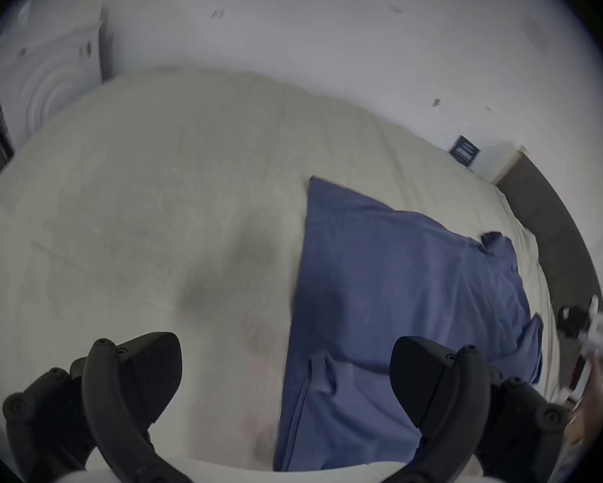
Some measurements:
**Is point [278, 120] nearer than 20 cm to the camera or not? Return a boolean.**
false

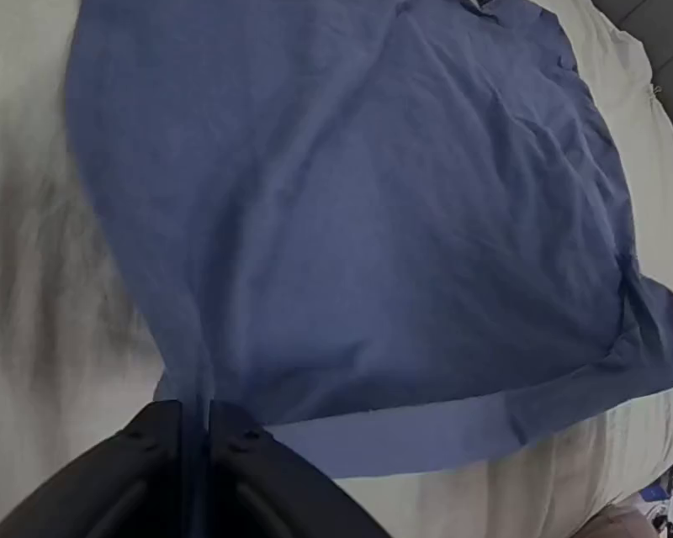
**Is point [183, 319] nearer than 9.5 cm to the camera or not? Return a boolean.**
false

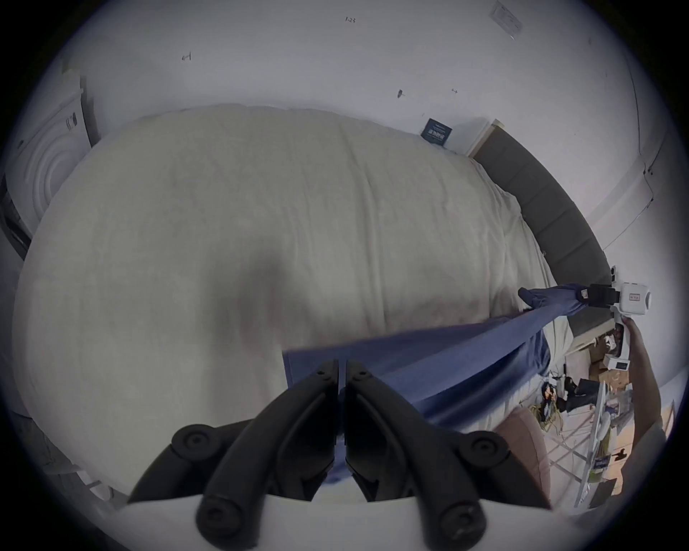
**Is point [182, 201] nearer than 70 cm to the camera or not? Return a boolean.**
true

